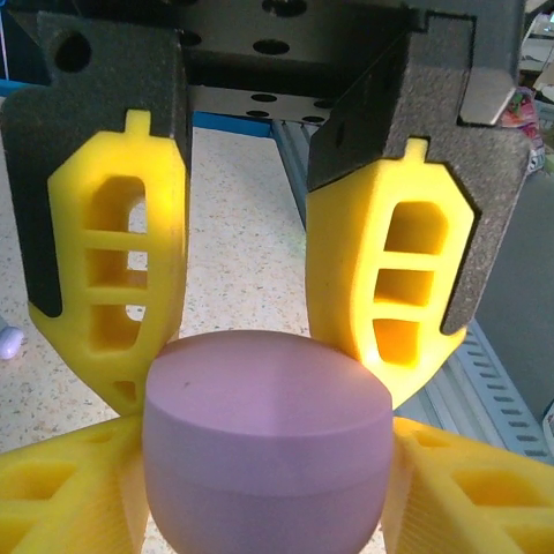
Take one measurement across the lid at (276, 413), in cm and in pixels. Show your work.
Real size: about 3.6 cm
Edges: (145, 409), (392, 418)
Apparent size = sqrt((392 - 145)^2 + (418 - 409)^2) = 247 px
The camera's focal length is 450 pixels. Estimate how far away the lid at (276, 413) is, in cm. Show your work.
Distance = focal length * real size / apparent size = 450 * 3.6 / 247 = 6.6 cm
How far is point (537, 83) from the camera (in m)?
1.158
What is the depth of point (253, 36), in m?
0.077
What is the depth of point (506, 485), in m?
0.063
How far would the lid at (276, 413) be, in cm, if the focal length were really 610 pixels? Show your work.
Distance = focal length * real size / apparent size = 610 * 3.6 / 247 = 8.9 cm
